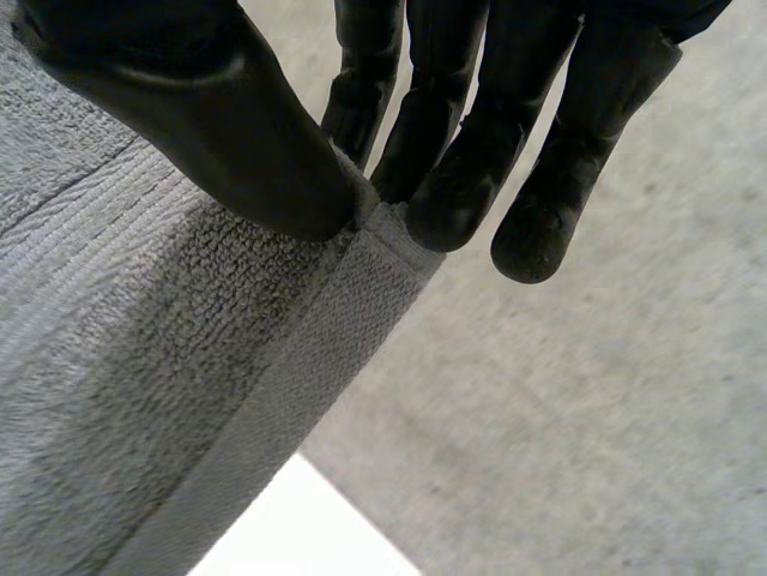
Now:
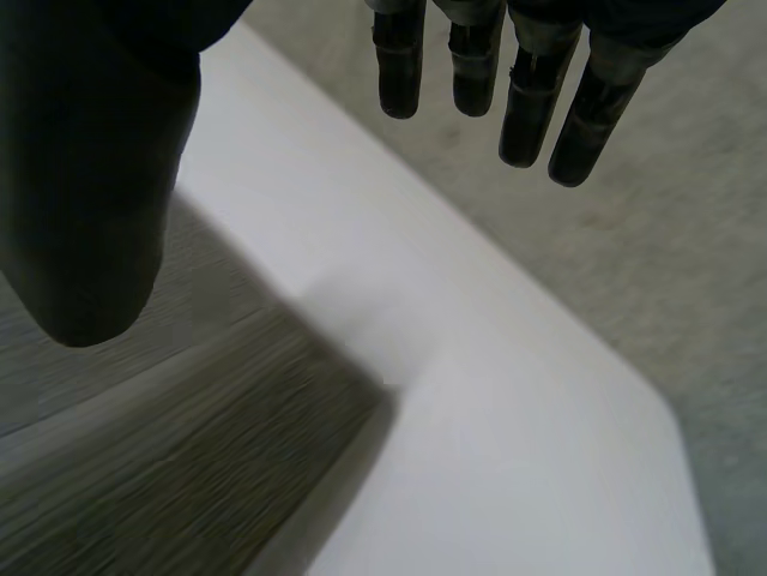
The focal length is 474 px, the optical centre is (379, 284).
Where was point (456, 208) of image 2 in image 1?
[323, 474]
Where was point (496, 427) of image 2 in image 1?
out of view
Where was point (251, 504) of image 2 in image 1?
out of view
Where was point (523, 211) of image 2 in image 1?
[378, 480]
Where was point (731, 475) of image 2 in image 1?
out of view
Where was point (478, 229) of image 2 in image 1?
[342, 494]
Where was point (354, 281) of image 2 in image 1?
out of view
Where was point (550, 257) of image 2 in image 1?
[404, 522]
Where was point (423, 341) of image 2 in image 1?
out of view
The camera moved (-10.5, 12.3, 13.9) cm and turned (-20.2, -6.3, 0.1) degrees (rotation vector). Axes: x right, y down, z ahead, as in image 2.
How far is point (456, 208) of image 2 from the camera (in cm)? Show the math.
Match in image 1: (323, 474)
Lens distortion: small
Corrected for the turn = (323, 474) rotated by (20.2, 6.3, -0.1) degrees = (378, 297)
Parallax in y = 297 - 208 = 89 px
Pixels from centre = 297 - 284 = 13 px
Depth = (focal length * move down - pixels from centre * move ahead) / parallax = (474 * 12.3 - 13 * 13.9) / 89 = (5830.2 - 180.7) / 89 = 5649.5 / 89 = 63.5 cm
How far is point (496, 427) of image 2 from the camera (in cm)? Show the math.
Match in image 1: out of view, so can't triangulate
Estimated depth: about 33.3 cm
